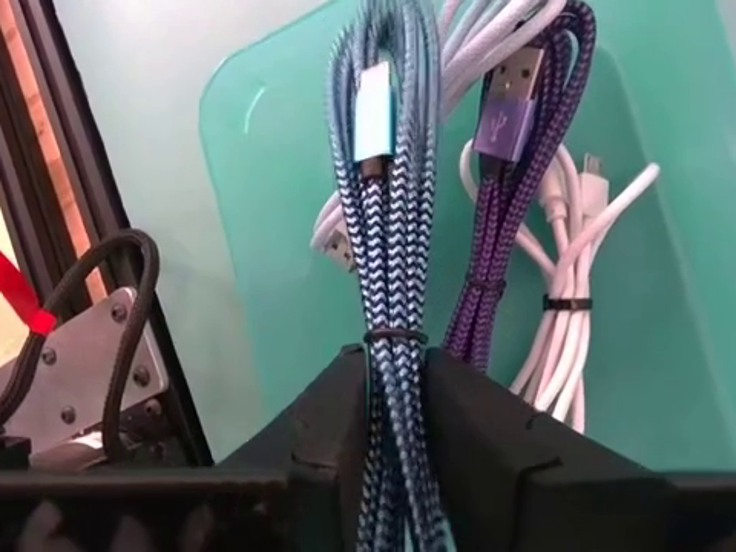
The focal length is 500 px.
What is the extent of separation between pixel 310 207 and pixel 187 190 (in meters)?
0.065

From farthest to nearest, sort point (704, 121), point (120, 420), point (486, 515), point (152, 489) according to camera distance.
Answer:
point (120, 420)
point (704, 121)
point (486, 515)
point (152, 489)

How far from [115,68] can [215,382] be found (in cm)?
15.9

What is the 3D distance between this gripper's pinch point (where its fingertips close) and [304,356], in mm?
104

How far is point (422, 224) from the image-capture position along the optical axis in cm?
9.6

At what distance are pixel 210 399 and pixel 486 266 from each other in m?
0.154

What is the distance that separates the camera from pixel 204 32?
8.51 inches

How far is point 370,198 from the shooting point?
0.317 feet

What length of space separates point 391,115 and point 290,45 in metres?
0.128

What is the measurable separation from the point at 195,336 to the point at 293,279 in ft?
0.195

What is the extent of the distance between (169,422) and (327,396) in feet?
0.571

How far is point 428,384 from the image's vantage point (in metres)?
0.091

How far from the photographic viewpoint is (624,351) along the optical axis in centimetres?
16.3

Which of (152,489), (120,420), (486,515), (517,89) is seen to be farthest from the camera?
(120,420)

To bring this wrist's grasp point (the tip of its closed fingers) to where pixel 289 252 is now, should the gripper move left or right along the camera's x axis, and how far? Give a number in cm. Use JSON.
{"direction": "left", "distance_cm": 3.9}

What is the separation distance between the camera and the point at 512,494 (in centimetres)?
6.0

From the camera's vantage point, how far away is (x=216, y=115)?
21.7 cm

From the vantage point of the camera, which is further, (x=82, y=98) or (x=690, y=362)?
(x=82, y=98)

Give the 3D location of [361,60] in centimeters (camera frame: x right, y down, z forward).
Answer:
(-0.1, -4.3, 10.0)

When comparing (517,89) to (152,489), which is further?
(517,89)

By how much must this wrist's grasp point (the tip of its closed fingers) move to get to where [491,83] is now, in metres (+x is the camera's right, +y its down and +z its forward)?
(0.023, -0.065, 0.008)

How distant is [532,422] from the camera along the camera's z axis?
7.1cm

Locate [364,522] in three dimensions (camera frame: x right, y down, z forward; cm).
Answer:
(-0.1, 4.2, 8.3)

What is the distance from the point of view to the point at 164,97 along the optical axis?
0.227m

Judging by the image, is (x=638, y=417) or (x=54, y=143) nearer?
(x=638, y=417)

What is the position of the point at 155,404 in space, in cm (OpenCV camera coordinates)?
(-9.8, 5.9, 22.3)

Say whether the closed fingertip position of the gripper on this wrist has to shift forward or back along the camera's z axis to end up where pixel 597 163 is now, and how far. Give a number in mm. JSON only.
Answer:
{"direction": "forward", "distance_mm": 50}
